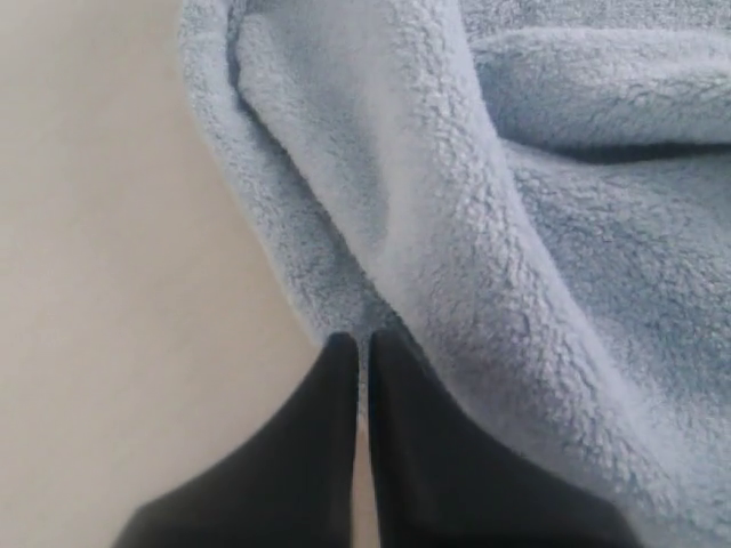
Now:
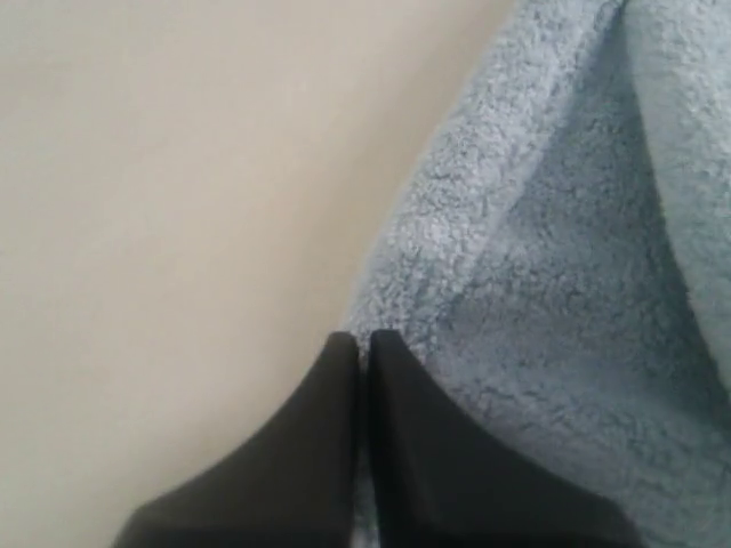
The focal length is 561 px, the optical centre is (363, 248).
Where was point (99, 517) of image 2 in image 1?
out of view
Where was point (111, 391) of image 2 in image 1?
out of view
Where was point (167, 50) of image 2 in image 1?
out of view
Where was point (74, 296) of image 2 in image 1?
out of view
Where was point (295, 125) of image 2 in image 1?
out of view
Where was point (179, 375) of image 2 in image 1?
out of view
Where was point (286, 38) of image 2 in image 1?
out of view
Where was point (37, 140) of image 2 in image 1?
out of view
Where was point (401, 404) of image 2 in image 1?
on the gripper
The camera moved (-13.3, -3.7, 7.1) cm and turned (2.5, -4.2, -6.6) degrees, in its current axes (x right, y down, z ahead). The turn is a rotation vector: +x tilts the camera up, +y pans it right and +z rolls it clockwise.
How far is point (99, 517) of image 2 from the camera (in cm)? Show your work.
Same point in image 1: out of view, so can't triangulate
Depth ≈ 14.0 cm
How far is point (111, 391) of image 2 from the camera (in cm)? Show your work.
Same point in image 1: out of view, so can't triangulate
Depth ≈ 15.1 cm
